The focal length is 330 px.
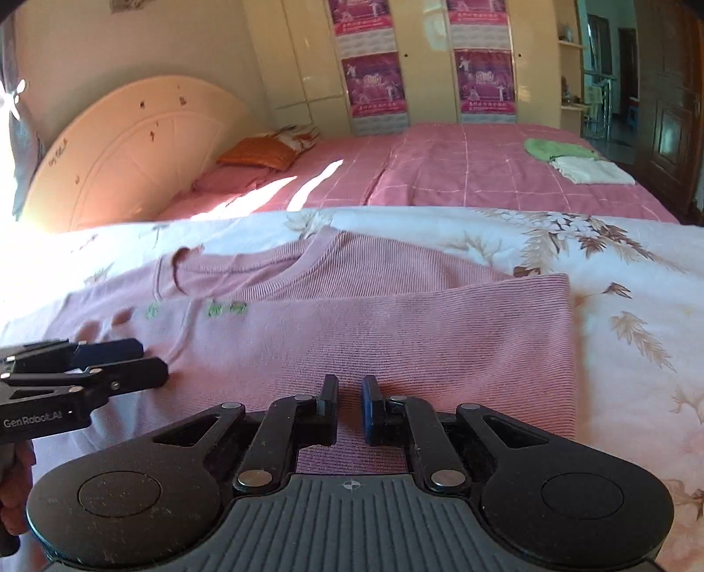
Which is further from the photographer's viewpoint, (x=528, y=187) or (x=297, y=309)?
(x=528, y=187)

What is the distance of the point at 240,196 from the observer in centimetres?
121.2

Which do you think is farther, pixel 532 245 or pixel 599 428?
pixel 532 245

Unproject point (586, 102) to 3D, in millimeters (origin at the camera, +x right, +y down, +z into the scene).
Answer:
(1740, -1519, 1667)

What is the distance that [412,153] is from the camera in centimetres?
114.4

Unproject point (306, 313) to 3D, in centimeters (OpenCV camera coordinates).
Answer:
(-3.0, 0.5, 20.0)

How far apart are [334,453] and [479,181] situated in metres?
0.946

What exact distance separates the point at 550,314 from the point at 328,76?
2249 millimetres

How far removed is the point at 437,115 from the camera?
1844 mm

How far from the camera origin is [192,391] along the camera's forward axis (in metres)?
0.171

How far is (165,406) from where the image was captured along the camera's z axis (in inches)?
6.49

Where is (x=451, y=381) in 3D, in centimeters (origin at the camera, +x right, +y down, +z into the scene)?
(4.5, 3.6, 14.8)

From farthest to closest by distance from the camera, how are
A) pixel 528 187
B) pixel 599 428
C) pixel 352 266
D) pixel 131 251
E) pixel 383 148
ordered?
1. pixel 383 148
2. pixel 528 187
3. pixel 131 251
4. pixel 352 266
5. pixel 599 428

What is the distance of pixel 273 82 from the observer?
1.858 meters

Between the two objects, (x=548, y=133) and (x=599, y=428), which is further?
(x=548, y=133)

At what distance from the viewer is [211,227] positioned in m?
0.341

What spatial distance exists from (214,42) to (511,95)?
1853 millimetres

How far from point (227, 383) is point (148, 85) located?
1541mm

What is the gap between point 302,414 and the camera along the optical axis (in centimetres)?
9.1

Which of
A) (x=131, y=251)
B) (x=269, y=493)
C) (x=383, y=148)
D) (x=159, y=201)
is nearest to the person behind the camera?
(x=269, y=493)

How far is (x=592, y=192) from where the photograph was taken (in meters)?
0.743

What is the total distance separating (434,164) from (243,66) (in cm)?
158.4

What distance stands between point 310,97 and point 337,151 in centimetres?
77.7
